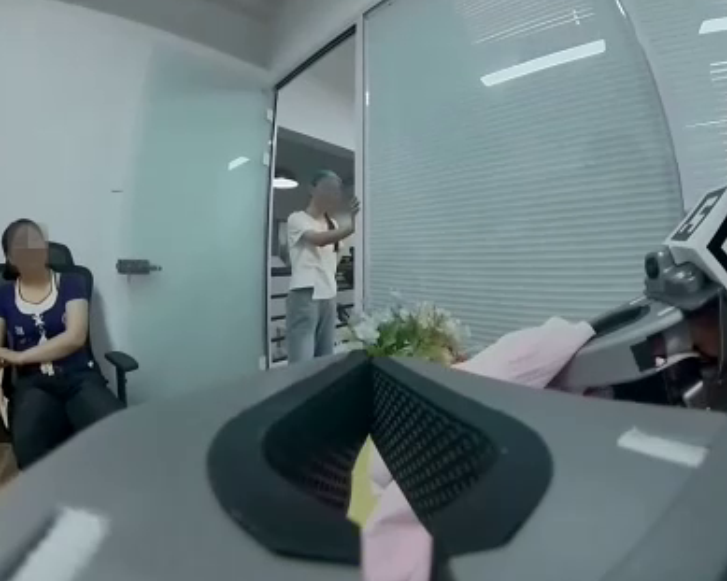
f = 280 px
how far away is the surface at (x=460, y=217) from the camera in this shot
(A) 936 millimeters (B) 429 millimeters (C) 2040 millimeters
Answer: (A)
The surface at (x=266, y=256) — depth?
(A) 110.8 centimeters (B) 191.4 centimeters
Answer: (B)
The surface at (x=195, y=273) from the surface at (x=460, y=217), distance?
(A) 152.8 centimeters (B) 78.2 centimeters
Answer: (A)
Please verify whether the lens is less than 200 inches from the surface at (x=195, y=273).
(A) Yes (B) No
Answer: (A)
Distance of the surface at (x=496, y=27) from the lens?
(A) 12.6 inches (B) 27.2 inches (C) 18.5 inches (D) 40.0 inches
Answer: (B)
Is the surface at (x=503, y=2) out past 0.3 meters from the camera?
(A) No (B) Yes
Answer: (B)
